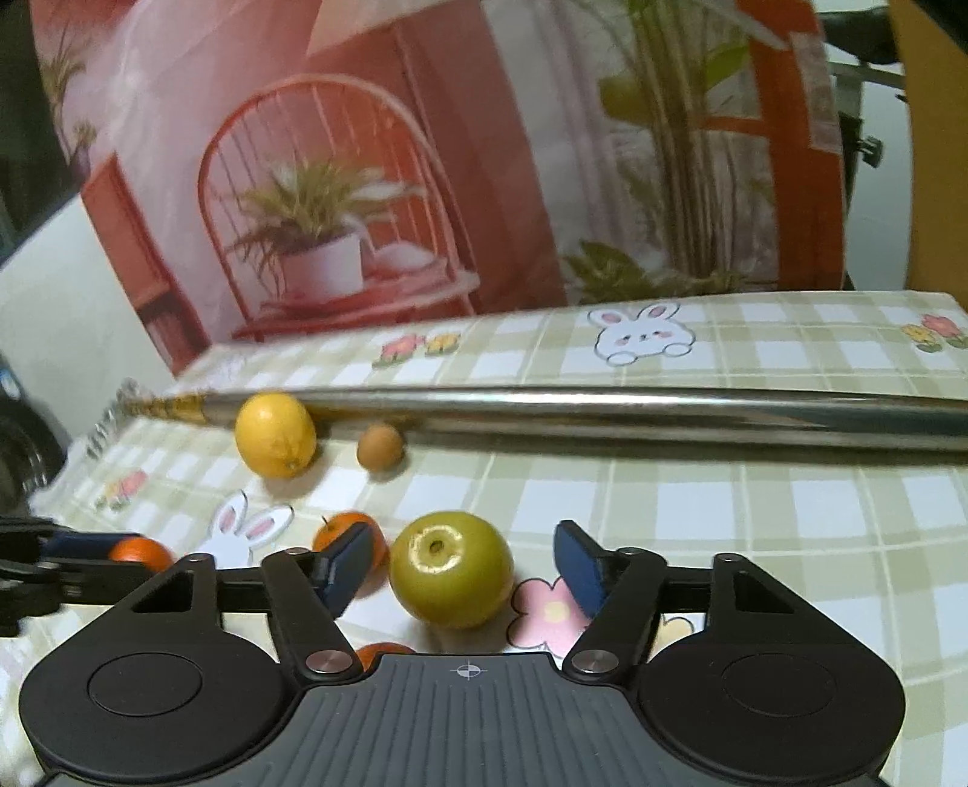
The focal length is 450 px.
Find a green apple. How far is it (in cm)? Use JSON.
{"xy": [451, 569], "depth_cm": 14.9}
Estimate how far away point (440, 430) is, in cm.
26.4
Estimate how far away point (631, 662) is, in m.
0.056
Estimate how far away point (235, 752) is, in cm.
3.5
